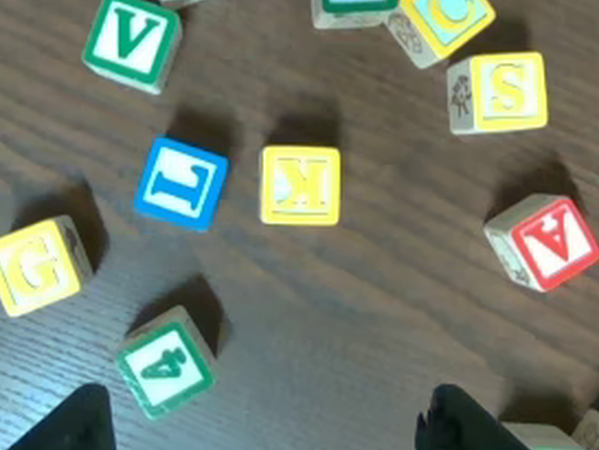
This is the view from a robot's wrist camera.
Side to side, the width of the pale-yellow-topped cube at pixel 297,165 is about 3.0 centimetres.
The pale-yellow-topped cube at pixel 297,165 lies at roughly 27.7 centimetres from the camera.
